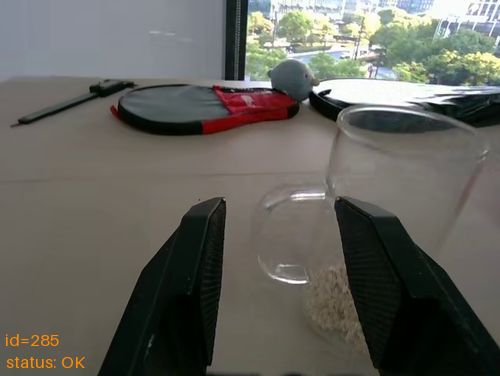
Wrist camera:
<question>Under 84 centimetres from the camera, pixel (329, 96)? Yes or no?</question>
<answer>yes</answer>
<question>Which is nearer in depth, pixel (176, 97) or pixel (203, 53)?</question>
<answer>pixel (176, 97)</answer>
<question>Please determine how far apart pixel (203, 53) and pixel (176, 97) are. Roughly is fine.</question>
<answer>around 40 centimetres</answer>
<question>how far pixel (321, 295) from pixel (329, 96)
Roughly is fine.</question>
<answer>around 40 centimetres</answer>
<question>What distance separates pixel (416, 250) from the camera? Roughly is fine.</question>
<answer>around 7 centimetres</answer>
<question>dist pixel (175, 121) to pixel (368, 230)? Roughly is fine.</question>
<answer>around 35 centimetres</answer>
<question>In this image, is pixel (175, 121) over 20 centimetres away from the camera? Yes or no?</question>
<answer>yes</answer>
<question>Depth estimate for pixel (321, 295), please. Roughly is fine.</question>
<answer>around 18 centimetres</answer>
